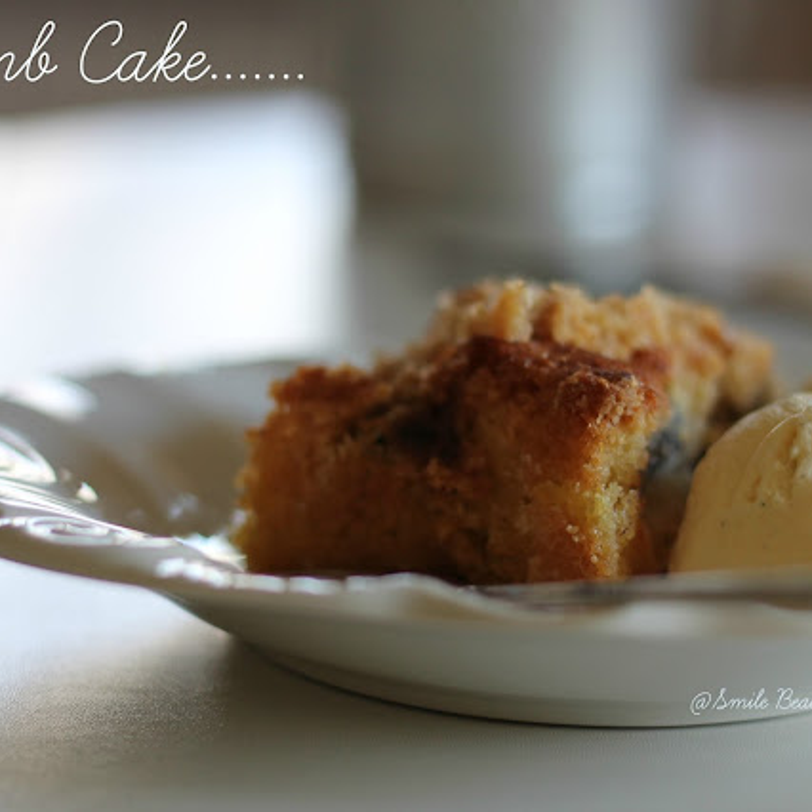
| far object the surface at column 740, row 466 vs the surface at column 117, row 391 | The surface at column 117, row 391 |
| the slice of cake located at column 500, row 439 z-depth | 36.6 centimeters |
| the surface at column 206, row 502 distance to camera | 42.0 centimeters |
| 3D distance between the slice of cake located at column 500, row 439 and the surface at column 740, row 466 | 4.1 centimeters |
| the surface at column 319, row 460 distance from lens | 38.3 centimeters |
